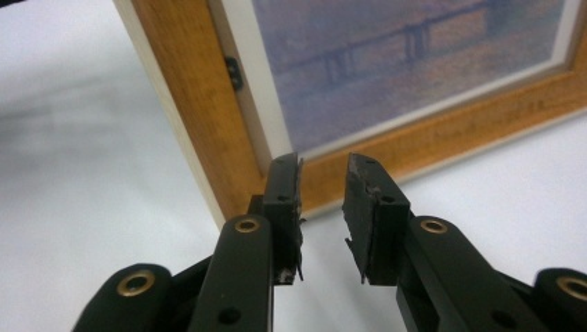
the point at 378,87 depth estimate: 13.3 centimeters
more remote of the point at 97,269 and the point at 249,180: the point at 97,269
Euclidean the point at 249,180–the point at 223,210: 1.6 centimeters
depth of the point at 267,154: 12.2 centimeters
depth at the point at 227,158: 10.7 centimeters
the point at 385,14 range from camera: 11.0 centimeters
d(the point at 378,87, the point at 385,14): 3.2 centimeters
